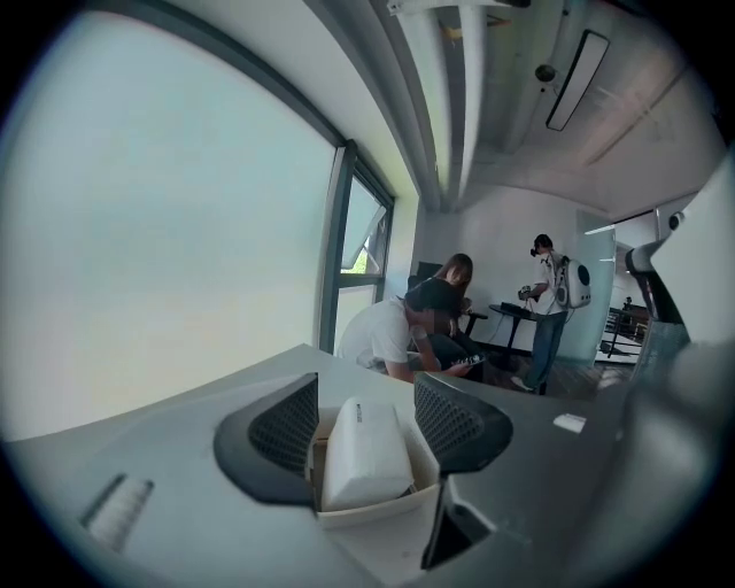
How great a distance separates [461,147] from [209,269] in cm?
181.3

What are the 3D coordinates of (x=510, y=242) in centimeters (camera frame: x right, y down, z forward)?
(199.1, -67.2, 196.7)

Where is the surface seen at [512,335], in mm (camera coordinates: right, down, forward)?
(1854, 575, 1795)

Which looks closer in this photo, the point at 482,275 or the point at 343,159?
the point at 343,159

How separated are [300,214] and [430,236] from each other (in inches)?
83.33

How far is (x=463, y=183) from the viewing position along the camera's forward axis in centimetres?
145.1

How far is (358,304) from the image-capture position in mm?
1573

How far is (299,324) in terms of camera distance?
3.026 ft

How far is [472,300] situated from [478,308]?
146 millimetres

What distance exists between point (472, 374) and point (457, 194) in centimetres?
189.5

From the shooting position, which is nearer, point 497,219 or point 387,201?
point 387,201

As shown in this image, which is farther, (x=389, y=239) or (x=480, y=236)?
(x=480, y=236)

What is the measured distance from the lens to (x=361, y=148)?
933mm

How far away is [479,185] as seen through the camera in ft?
6.735

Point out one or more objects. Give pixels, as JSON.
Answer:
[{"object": "white packet", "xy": [365, 454]}, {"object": "shallow beige container", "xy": [378, 510]}]

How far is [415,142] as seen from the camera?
3.462 feet

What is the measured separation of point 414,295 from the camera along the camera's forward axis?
32.28 inches

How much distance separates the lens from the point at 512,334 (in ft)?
5.882
